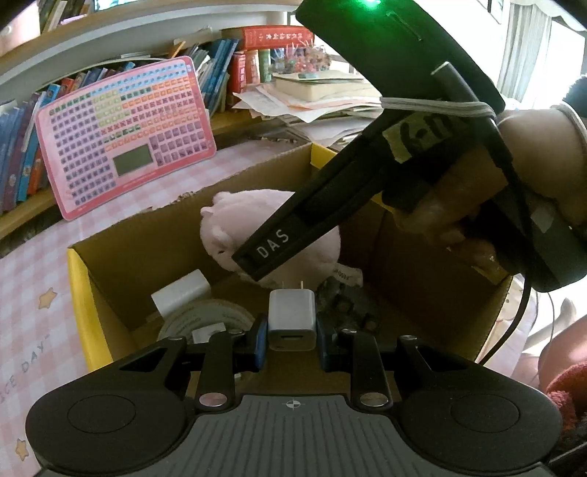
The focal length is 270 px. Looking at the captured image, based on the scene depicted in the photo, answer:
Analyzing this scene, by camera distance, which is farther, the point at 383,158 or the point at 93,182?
the point at 93,182

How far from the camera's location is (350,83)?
1.525 feet

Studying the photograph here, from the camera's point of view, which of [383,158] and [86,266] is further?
[86,266]

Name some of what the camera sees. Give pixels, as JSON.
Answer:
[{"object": "white charger", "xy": [292, 318]}]

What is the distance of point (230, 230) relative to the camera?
19.0 cm

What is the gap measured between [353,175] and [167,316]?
185 millimetres

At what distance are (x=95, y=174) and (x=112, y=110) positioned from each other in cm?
11.6

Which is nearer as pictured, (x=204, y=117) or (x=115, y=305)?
(x=115, y=305)

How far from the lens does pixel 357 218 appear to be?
0.252 metres

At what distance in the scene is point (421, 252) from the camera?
208 millimetres

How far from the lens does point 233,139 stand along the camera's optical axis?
1.763 feet

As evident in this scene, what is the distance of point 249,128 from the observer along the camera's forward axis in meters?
0.546

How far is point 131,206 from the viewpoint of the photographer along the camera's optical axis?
379 mm

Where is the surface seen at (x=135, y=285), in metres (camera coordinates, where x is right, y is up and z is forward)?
(-0.135, -0.027, 0.204)

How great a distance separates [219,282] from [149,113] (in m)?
0.351

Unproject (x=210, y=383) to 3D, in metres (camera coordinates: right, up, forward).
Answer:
(-0.023, -0.036, 0.066)

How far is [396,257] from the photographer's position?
0.234 meters

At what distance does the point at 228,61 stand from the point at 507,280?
24.18 inches
